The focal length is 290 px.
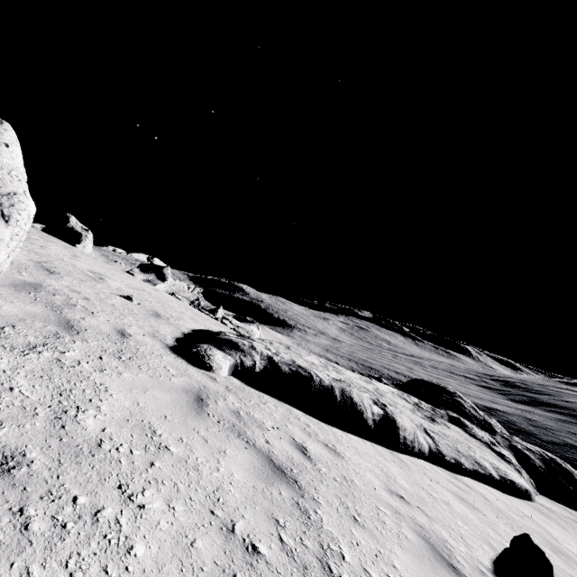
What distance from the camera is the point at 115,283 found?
37.8ft

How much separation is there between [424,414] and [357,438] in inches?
389

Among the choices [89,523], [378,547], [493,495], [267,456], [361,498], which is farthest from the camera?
[493,495]

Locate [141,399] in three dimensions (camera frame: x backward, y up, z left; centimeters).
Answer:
(-383, -148, 195)

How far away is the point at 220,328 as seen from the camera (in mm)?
16250

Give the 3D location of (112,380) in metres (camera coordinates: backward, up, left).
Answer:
(-3.90, -1.25, 2.38)

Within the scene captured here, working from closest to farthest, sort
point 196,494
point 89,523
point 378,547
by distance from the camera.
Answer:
point 89,523, point 196,494, point 378,547

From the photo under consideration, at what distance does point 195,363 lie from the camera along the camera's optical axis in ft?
21.2

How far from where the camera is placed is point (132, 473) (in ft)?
8.42

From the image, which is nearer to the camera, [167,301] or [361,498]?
[361,498]

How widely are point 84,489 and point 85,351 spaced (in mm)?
2668

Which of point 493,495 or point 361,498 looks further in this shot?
point 493,495

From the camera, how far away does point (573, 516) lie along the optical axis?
12.2 meters

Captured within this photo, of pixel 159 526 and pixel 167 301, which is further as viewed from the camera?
pixel 167 301

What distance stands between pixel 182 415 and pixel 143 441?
0.96 metres

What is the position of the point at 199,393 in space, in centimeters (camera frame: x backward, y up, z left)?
(-504, -183, 155)

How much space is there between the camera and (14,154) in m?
4.72

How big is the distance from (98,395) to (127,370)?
1.02 metres

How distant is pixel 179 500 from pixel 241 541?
0.63 meters

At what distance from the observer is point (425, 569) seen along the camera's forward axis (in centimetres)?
347

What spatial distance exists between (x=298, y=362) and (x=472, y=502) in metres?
6.00

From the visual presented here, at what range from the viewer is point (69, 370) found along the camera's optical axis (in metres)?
3.60

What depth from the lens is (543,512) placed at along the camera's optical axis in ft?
32.7
